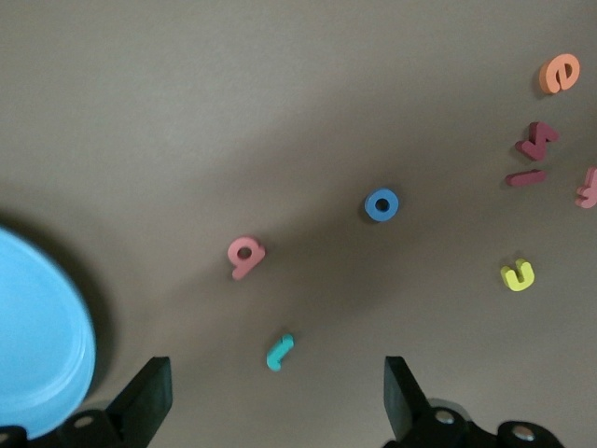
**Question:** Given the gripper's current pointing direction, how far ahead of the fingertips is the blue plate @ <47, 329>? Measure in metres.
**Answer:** about 0.114 metres

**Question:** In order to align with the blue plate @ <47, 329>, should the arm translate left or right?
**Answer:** left

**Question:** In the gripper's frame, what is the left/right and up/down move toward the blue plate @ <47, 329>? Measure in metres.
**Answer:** 0.189 metres to the left, 0.027 metres down

